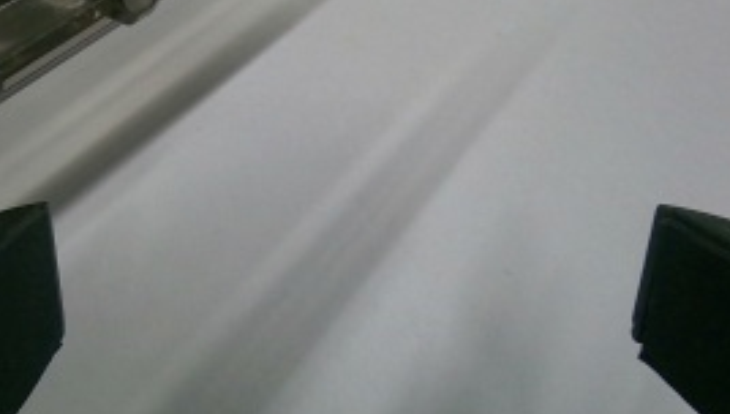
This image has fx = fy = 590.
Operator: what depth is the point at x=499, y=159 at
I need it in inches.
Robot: 6.8 inches
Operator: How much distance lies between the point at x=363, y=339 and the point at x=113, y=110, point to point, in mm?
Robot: 97 millimetres
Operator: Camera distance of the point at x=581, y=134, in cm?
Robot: 18.2 centimetres
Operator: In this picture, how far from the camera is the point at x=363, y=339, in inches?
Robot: 5.3 inches
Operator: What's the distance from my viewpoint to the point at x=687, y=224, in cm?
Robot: 8.1 centimetres
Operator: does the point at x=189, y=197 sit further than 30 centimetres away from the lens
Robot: no
